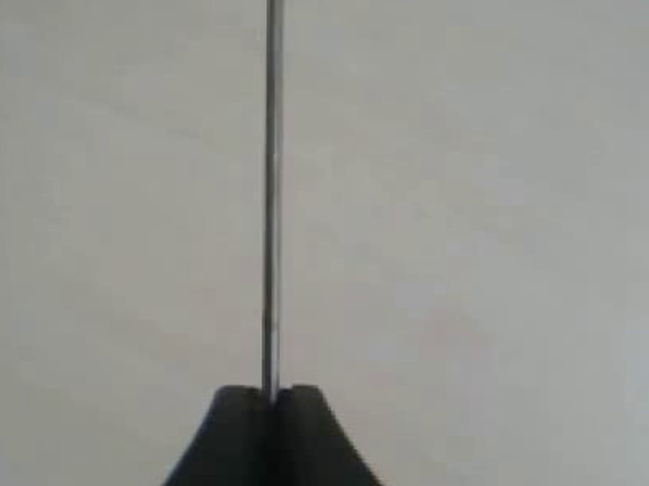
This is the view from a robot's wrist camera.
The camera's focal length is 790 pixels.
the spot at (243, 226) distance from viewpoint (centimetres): 22.4
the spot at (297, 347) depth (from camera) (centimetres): 23.2
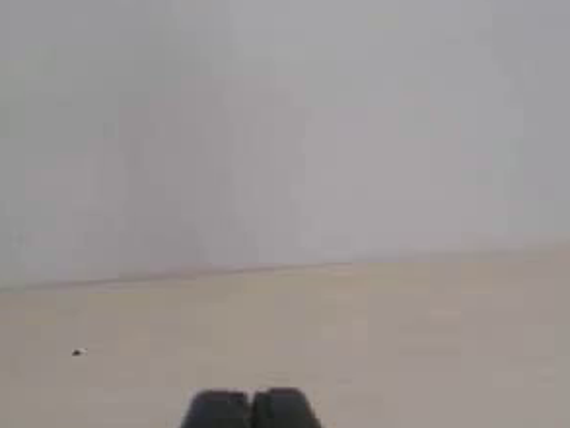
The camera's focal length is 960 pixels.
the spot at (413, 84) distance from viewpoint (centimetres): 66.5
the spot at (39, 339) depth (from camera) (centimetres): 66.1
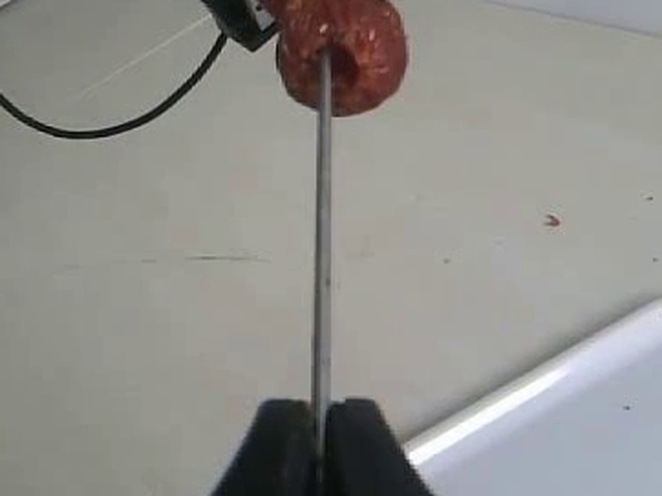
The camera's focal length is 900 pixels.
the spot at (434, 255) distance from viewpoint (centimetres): 56.1
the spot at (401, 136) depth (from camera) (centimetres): 67.5
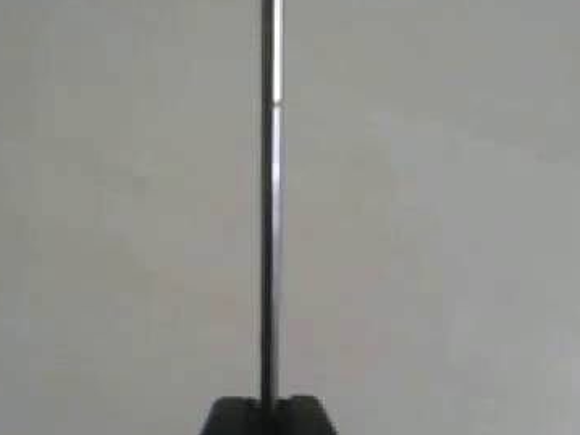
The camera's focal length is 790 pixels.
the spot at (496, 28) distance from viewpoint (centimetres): 32.8
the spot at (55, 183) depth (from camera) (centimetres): 28.1
